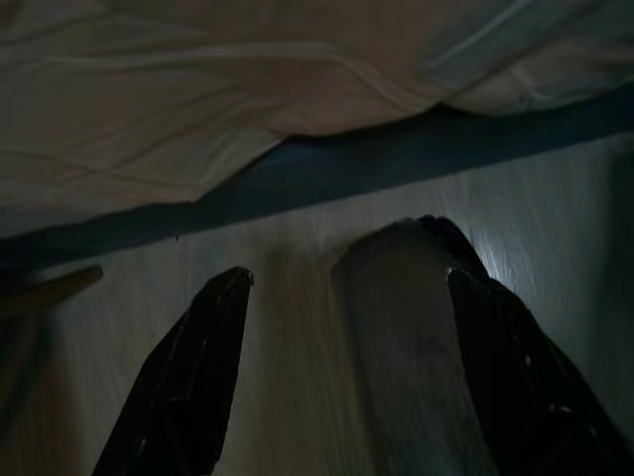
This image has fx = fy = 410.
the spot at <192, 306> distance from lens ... 9cm.
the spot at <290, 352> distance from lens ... 47cm.
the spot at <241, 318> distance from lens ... 10cm.
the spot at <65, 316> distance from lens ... 54cm.
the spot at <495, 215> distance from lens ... 45cm.
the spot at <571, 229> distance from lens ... 43cm.
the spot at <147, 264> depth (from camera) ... 52cm.
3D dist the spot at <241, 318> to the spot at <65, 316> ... 55cm.
